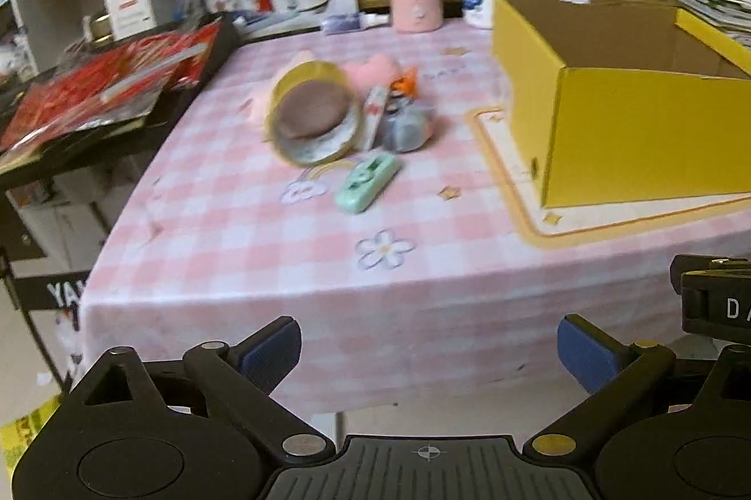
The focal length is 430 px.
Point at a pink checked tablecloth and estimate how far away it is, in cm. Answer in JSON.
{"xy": [229, 235], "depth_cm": 32.4}
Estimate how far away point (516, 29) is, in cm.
34.7
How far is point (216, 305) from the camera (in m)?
0.279
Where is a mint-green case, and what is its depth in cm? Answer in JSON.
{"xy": [368, 182], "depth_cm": 34.1}
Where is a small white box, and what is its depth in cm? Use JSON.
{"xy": [373, 109], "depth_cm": 36.9}
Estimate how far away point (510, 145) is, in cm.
40.0
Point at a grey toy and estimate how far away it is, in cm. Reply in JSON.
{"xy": [404, 128], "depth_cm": 37.3}
